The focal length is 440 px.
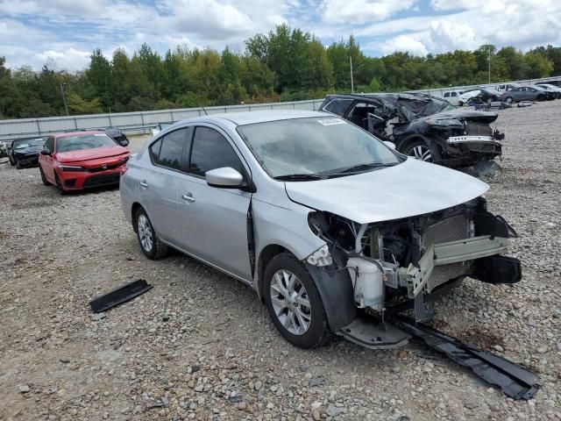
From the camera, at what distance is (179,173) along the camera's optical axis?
4602 millimetres

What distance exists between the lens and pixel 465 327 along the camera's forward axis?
350 centimetres

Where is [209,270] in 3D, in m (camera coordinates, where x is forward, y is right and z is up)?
(5.09, -0.82, -0.69)

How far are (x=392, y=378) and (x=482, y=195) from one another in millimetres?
1710

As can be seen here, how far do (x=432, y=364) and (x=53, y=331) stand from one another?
332cm

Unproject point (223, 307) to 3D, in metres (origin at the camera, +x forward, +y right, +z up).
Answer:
(4.20, -0.54, -0.92)

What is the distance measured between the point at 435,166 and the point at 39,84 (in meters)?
77.8

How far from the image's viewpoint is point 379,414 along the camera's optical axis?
268 cm

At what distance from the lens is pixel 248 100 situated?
76750mm

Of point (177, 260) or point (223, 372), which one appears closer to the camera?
point (223, 372)

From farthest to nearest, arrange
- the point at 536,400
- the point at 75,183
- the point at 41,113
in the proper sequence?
the point at 41,113 → the point at 75,183 → the point at 536,400

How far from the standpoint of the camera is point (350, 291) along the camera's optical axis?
302 centimetres

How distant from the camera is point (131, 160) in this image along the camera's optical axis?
572cm

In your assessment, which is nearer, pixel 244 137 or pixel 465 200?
pixel 465 200

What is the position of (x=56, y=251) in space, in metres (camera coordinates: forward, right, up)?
(6.52, -3.30, -0.60)

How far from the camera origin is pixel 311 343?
3.22 m

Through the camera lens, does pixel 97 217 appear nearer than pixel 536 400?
No

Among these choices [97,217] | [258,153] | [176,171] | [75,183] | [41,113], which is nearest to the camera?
[258,153]

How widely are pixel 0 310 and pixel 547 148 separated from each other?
12575mm

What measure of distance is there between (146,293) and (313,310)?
2.31m

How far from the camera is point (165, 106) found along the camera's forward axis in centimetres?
7269

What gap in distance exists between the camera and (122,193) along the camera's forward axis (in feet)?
19.4

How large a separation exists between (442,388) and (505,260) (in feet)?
4.31
